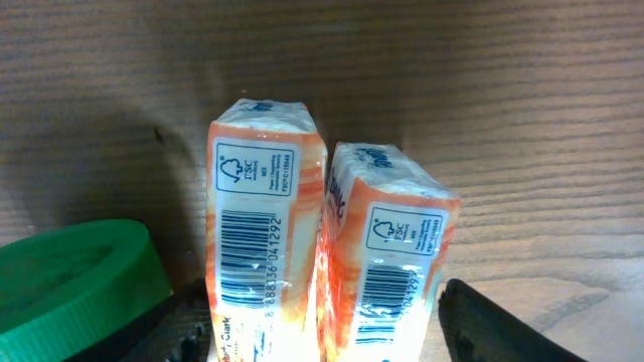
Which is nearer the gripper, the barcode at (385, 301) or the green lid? The barcode, it's closer.
